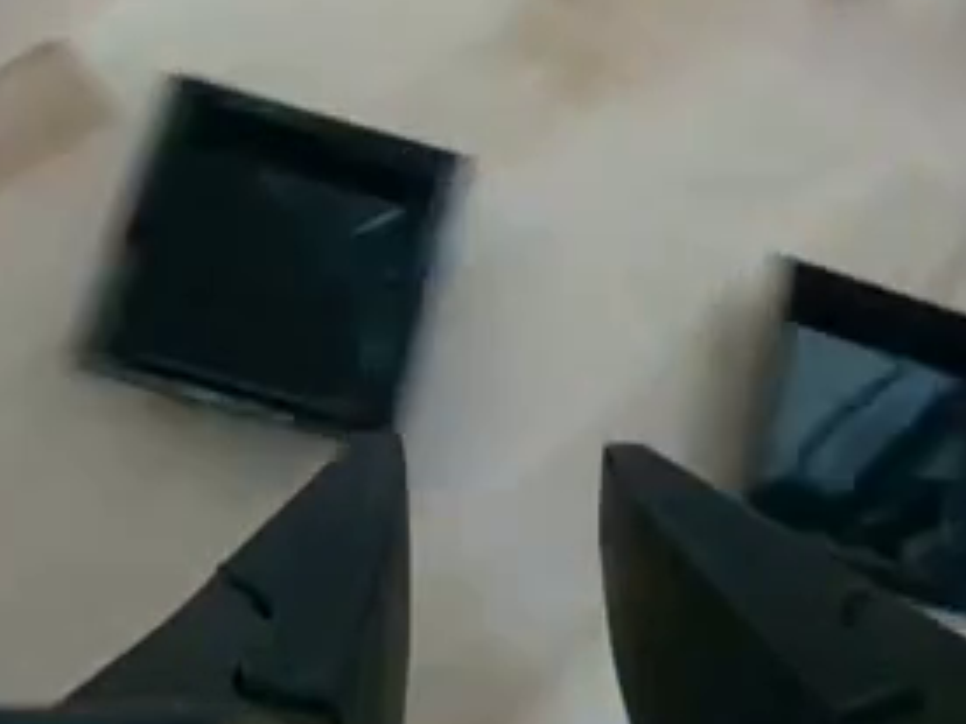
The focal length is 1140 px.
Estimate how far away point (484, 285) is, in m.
0.240
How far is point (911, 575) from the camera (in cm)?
22.6
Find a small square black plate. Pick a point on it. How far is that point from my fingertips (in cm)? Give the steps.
Where the fingertips would meet: at (520, 488), depth ≈ 11.0 cm
Small square black plate: at (278, 246), depth ≈ 22.6 cm
Forward = object depth - fingertip depth = 22.6 - 11.0 = 11.6 cm
Right of the fingertips ≈ -3.7 cm
Down from the fingertips ≈ -2.8 cm
Straight-line distance = √(forward² + right² + down²) = √(11.6² + (-3.7)² + (-2.8)²) = 12.5 cm
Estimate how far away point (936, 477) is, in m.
0.232
